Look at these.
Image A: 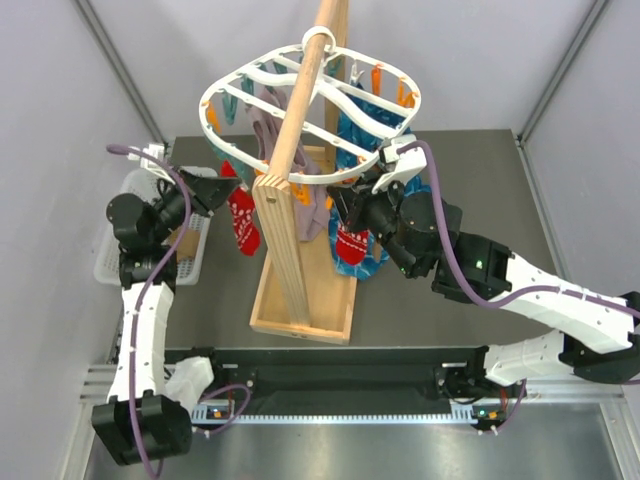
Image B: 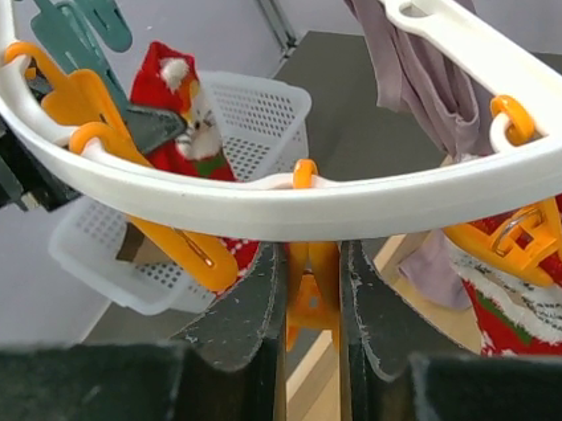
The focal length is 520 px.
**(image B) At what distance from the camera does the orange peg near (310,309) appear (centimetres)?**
Close to 13.2 cm.

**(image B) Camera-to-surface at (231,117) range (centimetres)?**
Depth: 83.7 cm.

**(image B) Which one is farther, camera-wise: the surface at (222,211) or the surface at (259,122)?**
It's the surface at (259,122).

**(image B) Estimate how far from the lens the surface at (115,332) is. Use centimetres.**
74.0 cm from the camera.

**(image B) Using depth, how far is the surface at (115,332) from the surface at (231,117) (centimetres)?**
Around 35.9 cm, point to point.

